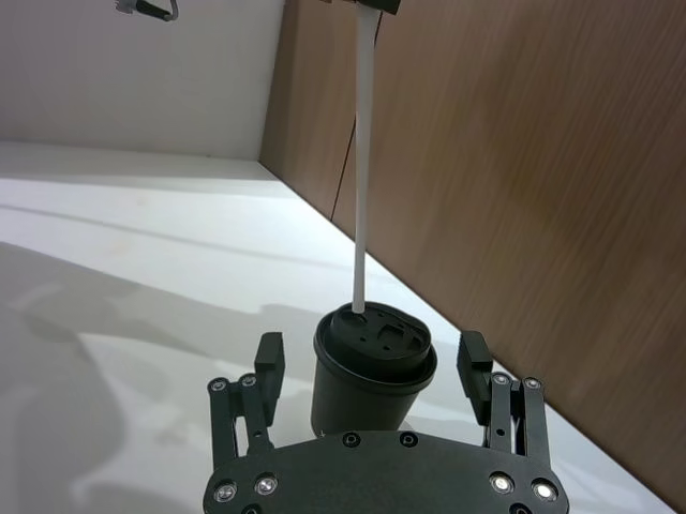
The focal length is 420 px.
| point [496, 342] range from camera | 50 centimetres |
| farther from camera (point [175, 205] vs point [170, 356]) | point [175, 205] |
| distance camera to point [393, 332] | 30 centimetres |
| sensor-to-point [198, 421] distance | 32 centimetres |
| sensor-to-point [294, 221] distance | 74 centimetres |
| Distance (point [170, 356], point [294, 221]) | 40 centimetres |
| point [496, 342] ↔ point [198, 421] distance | 34 centimetres |
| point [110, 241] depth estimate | 53 centimetres |
